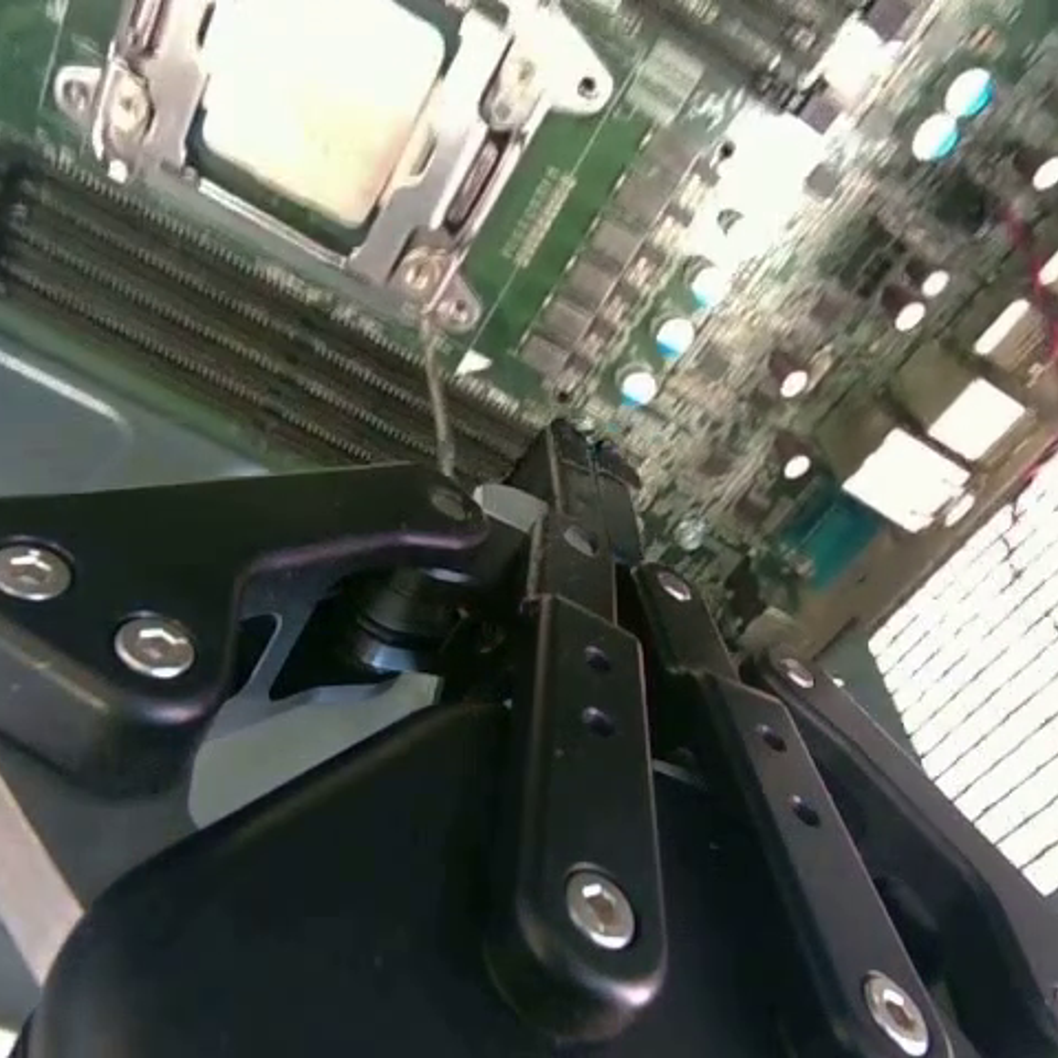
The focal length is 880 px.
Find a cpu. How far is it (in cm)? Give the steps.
Pixel: (307, 93)
Endpoints: (207, 40), (405, 136)
Size in the image = sqrt((405 - 207)**2 + (136 - 40)**2) = 220 px
True size ~ 4.3 cm
Depth = focal length * true size / size in the image = 880 * 4.3 / 220 = 17.2 cm
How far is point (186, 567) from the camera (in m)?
0.079
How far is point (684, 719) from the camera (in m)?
0.099
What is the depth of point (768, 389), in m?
0.211
